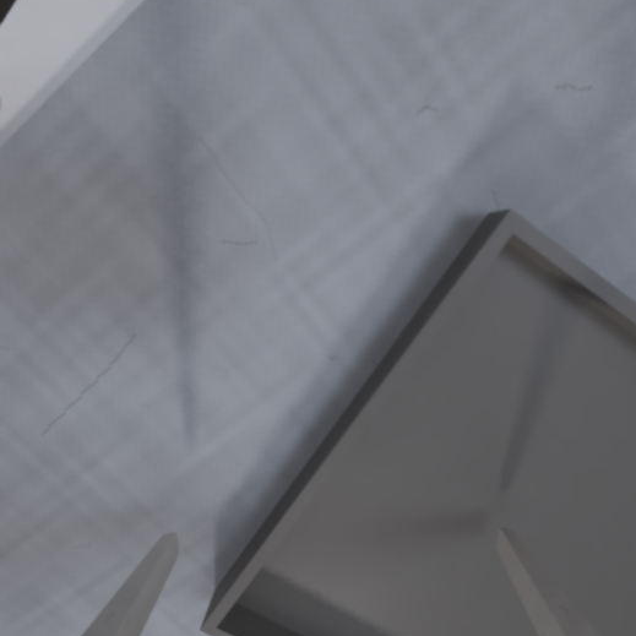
Would you say the tray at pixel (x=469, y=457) is left or right of the gripper?
right
Calculate the end-effector-frame translation, excluding approach, that aligns the gripper with the spot at pixel (x=381, y=363).
10 mm right, 41 mm up
need the TCP aimed at the tray, camera frame up or down?
up
